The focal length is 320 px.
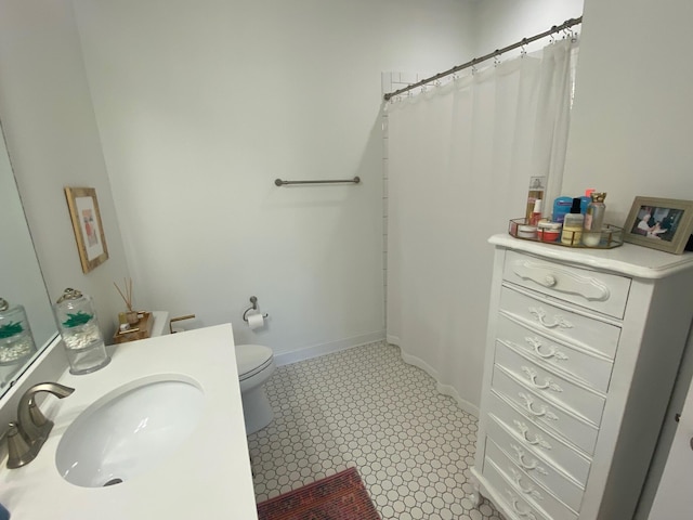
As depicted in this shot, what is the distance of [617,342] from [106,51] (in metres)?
2.51

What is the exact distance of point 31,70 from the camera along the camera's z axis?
1.10m

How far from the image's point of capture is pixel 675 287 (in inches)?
30.7

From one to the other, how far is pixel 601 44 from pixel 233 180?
6.17 feet

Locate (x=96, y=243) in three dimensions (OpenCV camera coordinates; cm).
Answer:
(-115, -8, 146)

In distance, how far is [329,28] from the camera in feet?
6.79

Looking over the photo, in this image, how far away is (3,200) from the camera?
0.91m

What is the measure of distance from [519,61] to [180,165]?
73.1 inches

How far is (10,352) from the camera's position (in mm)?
883

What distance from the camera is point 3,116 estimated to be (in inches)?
36.6

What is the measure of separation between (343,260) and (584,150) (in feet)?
5.44

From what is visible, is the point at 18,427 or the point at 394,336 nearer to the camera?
the point at 18,427

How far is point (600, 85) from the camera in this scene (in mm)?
1058

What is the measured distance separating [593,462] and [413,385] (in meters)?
1.36

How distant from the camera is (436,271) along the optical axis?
80.7 inches

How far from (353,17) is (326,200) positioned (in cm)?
121

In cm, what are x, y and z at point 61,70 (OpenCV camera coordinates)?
(-122, -81, 136)

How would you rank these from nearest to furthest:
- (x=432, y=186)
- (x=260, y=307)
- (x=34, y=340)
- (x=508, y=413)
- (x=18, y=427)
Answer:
(x=18, y=427) < (x=34, y=340) < (x=508, y=413) < (x=432, y=186) < (x=260, y=307)

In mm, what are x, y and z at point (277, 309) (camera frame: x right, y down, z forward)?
(-518, 371, 2381)

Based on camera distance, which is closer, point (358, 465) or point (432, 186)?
point (358, 465)

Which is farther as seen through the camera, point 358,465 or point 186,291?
point 186,291

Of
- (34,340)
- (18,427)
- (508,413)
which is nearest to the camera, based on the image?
(18,427)

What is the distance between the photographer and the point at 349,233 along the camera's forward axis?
244cm
